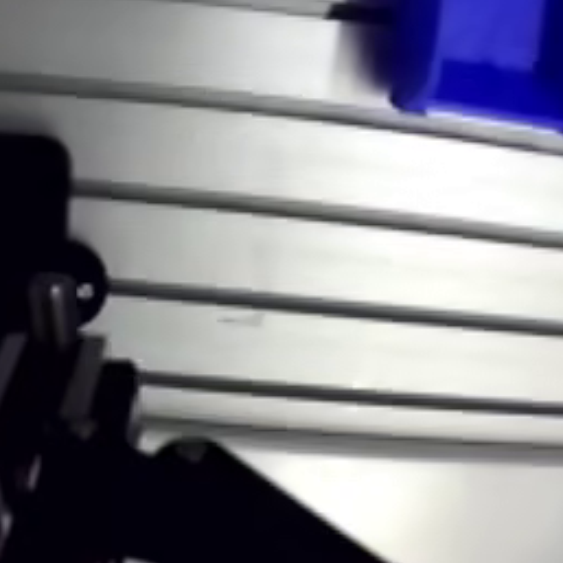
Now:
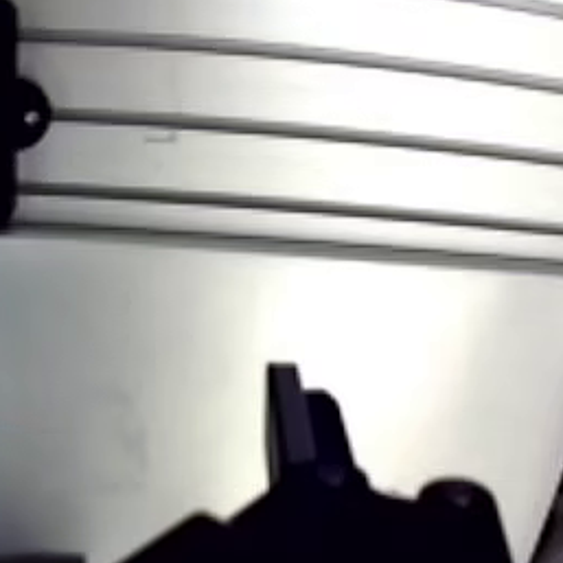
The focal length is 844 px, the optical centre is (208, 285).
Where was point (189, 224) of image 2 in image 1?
[268, 418]
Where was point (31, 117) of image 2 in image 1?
[84, 291]
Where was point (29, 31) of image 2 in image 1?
[84, 183]
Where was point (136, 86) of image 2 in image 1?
[215, 257]
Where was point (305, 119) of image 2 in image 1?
[413, 300]
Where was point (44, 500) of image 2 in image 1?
out of view
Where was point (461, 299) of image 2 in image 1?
out of view
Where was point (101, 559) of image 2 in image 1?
out of view
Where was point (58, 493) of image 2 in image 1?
out of view
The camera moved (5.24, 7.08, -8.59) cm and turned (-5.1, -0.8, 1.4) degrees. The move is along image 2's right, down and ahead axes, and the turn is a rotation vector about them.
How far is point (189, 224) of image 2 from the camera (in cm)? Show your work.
In image 1: (268, 418)
Lens distortion: small
Corrected for the turn = (268, 418) rotated by (5.1, 0.8, -1.4) degrees = (282, 340)
Shift in y = 340 − 224 = 116 px
Pixels from centre = 340 − 285 = 55 px
Depth = (focal length × move down − pixels from centre × move ahead) ÷ shift = (844 × 7.08 − 55 × (-8.59)) ÷ 116 = (5975.52 − (-472.45)) ÷ 116 = 6447.97 ÷ 116 = 55.6 cm
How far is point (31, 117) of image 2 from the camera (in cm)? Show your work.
In image 1: (84, 291)
Lens distortion: too large to triangulate
Estimated depth ≈ 51.0 cm
